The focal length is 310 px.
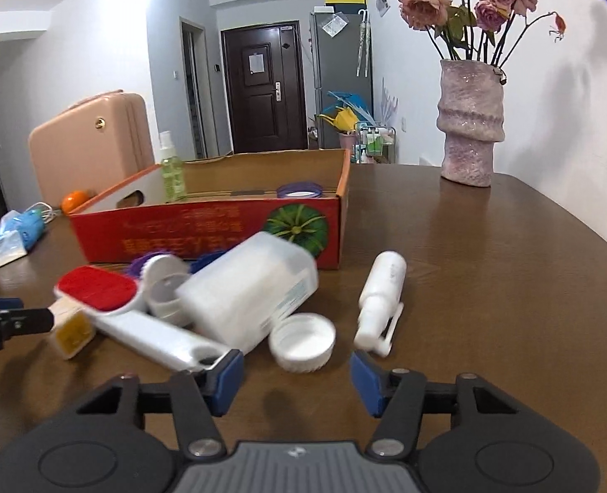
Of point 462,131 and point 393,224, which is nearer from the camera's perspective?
point 393,224

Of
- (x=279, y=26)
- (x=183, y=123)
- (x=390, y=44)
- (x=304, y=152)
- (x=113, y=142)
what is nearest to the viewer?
(x=304, y=152)

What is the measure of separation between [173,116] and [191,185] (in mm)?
2893

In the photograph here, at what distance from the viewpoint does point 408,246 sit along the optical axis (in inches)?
12.68

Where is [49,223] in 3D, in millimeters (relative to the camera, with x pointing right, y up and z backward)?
(-591, 75, -547)

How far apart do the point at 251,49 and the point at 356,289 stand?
490.4 centimetres

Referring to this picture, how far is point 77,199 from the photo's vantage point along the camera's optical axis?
52.3 cm

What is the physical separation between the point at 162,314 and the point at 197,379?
14.7cm

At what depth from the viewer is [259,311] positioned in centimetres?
19.1

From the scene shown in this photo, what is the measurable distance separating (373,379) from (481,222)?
0.367 meters

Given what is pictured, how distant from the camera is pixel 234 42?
12.923 feet

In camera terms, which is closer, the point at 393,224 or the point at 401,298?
the point at 401,298

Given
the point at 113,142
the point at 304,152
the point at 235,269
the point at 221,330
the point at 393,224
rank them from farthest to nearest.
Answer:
the point at 113,142 → the point at 304,152 → the point at 393,224 → the point at 235,269 → the point at 221,330

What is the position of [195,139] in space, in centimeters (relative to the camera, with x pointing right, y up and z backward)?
(-129.8, 133.6, -351.2)

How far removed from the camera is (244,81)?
4.237m

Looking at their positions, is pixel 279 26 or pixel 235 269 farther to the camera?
pixel 279 26

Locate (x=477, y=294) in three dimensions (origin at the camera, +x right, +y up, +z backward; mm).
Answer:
(154, -38, -241)

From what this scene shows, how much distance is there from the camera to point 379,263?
245 millimetres

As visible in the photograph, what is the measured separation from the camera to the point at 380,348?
18.4 cm

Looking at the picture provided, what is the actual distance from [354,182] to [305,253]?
0.356 metres

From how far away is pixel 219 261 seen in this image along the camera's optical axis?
0.727 ft

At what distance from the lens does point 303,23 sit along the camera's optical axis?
12.374 feet

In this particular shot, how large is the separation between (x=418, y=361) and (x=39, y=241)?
66.6 centimetres
